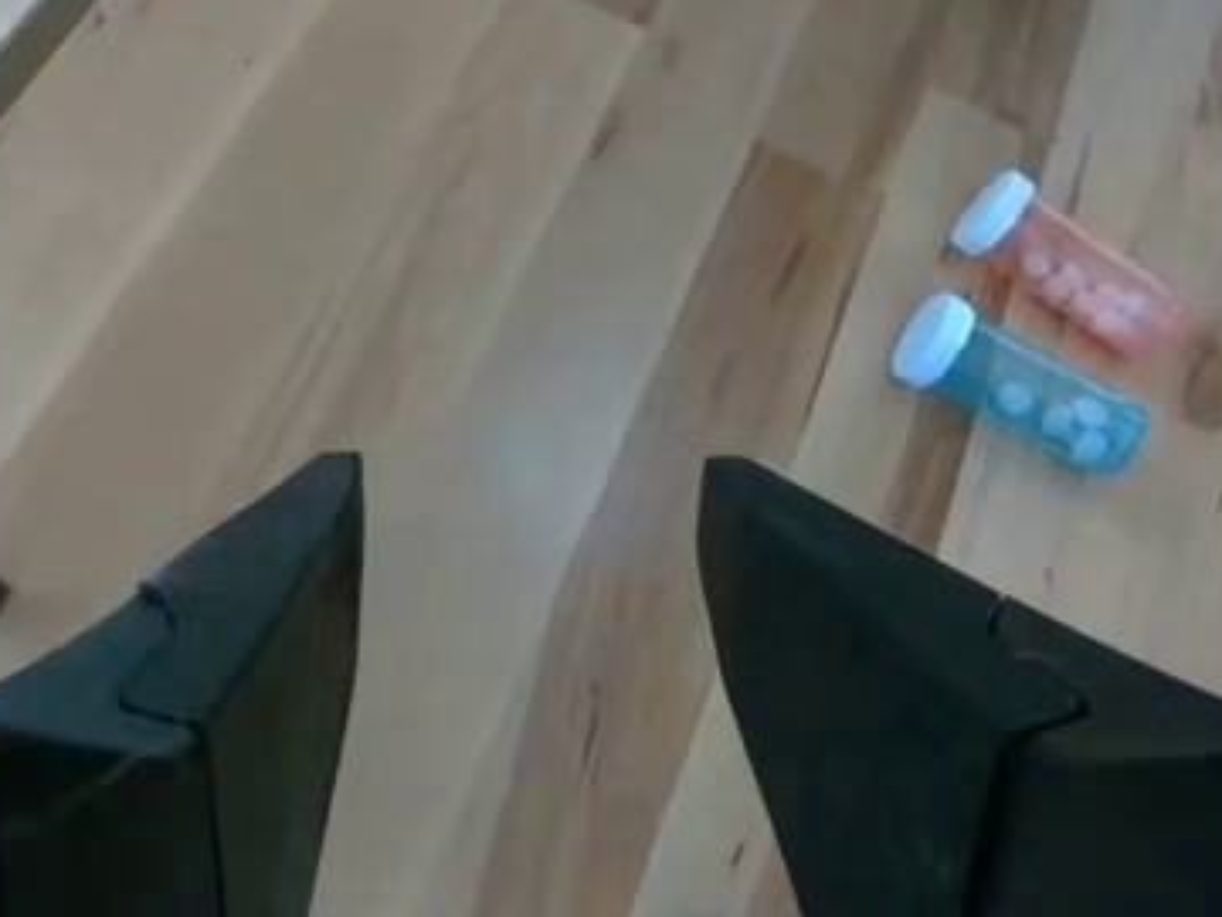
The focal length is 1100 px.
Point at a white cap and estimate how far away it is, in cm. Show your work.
Pixel: (938, 331)
Opposite edges: (902, 382), (962, 299)
Span in pixels = √((962 − 902)² + (382 − 299)²) = 102 px
True span ≈ 2.7 cm
Distance from the camera = focal length × true span / span in pixels = 1100 × 2.7 / 102 = 29.1 cm
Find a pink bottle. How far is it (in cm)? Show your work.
Pixel: (1013, 229)
Opposite edges: (976, 201), (1163, 347)
Span in pixels = √((1163 − 976)² + (347 − 201)²) = 237 px
True span ≈ 7.0 cm
Distance from the camera = focal length × true span / span in pixels = 1100 × 7.0 / 237 = 32.5 cm
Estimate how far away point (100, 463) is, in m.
0.269
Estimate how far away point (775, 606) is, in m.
0.087
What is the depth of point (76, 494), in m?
0.265
